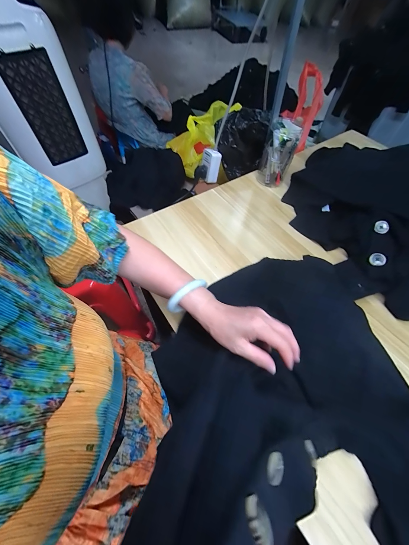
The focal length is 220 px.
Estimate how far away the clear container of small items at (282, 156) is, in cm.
60.7
